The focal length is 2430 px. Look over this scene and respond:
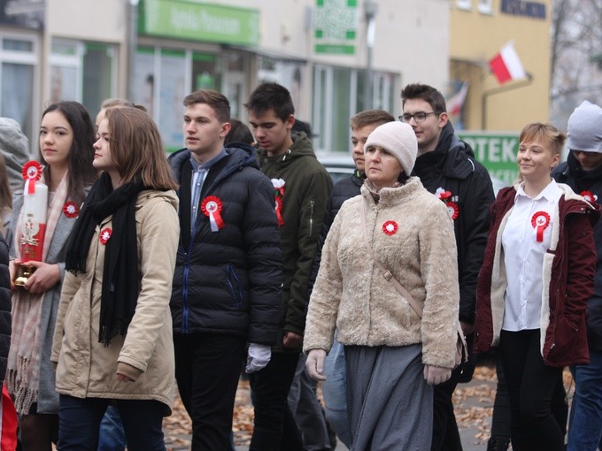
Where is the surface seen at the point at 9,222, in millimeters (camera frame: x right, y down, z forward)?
(-1469, -16, 12224)

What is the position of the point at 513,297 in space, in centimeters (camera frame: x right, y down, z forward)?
(108, 36, 1224)

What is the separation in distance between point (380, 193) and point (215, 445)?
1.65 m

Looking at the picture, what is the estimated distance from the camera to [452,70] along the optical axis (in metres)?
70.2

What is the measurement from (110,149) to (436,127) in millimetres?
2570

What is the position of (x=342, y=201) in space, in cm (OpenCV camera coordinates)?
(21, -13, 1264)

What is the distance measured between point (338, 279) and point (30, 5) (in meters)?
32.3

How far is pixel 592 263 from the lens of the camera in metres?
12.1

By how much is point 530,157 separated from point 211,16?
126 ft

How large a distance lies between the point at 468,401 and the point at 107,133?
31.6 feet

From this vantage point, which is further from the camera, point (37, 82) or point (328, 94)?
point (328, 94)

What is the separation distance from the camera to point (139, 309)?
10215 mm

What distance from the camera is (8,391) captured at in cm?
1140

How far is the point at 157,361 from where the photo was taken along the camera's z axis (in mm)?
10500

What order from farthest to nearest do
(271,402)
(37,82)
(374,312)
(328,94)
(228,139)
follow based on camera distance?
(328,94) → (37,82) → (228,139) → (271,402) → (374,312)

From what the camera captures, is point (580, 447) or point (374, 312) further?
point (580, 447)

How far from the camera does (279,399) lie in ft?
43.1

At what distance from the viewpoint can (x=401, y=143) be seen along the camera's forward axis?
36.0 ft

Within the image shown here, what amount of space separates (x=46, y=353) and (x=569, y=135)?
3487 millimetres

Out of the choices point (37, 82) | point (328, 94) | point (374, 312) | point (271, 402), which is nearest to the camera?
point (374, 312)

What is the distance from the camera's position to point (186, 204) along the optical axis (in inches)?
472

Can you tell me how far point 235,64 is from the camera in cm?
5369

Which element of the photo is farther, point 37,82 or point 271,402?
point 37,82
